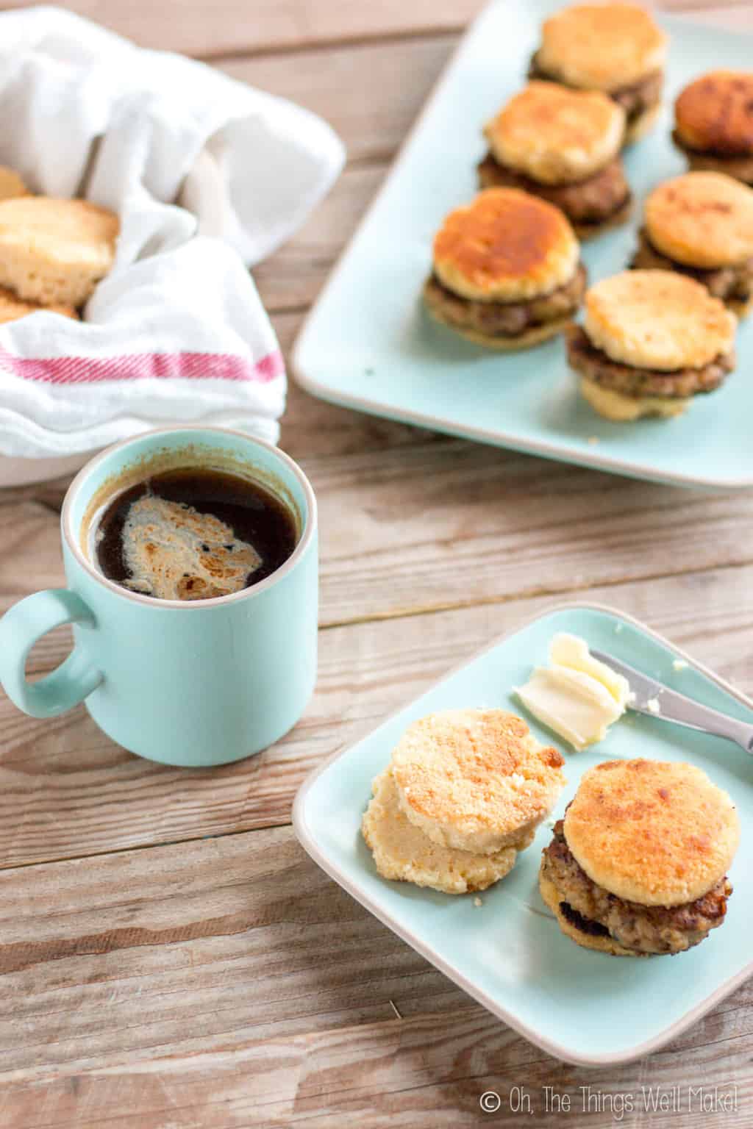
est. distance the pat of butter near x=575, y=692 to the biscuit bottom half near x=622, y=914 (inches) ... 4.2
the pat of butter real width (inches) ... 1.3
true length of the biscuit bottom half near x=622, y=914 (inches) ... 2.3
